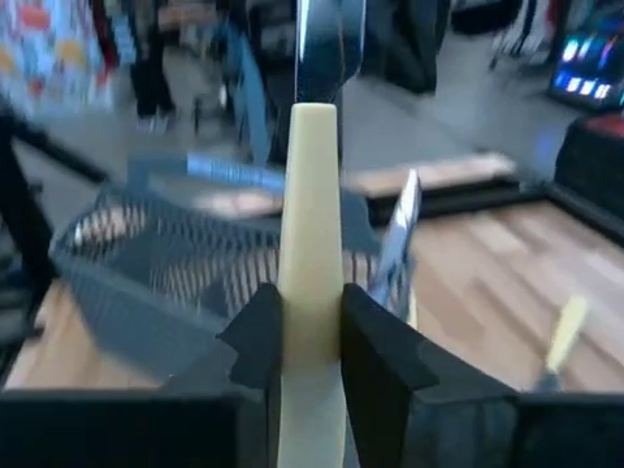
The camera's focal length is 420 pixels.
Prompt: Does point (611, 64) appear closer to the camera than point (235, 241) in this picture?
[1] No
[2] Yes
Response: 1

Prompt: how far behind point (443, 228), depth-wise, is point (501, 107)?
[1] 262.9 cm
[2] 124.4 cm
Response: 1

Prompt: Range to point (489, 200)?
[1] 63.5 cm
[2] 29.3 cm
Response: 1

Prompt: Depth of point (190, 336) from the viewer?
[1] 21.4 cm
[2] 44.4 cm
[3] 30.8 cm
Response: 3

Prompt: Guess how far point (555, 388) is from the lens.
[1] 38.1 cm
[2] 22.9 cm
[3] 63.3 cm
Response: 1

